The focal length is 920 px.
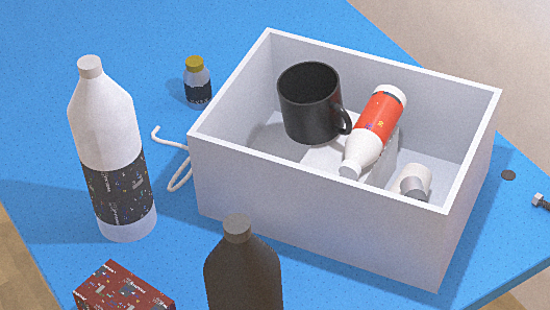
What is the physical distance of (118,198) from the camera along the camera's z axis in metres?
1.31

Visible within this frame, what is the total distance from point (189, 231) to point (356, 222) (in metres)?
0.28

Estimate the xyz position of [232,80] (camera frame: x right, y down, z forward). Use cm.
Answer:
(-6.2, -10.9, 136.3)

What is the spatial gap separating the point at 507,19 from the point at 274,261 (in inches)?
34.28

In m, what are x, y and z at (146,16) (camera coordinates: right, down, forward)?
(-0.244, -0.263, 1.764)

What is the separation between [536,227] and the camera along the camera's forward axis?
136.0cm

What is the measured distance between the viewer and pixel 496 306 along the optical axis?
6.782 feet

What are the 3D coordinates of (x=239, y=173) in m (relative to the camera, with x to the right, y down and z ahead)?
(-0.050, 0.026, 1.297)

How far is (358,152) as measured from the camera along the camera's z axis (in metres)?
1.29

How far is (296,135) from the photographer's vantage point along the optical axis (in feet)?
4.43

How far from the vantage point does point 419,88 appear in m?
1.38

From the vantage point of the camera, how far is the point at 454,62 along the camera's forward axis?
1903 mm

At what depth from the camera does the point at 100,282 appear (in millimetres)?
1237

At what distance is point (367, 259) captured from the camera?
4.269 ft
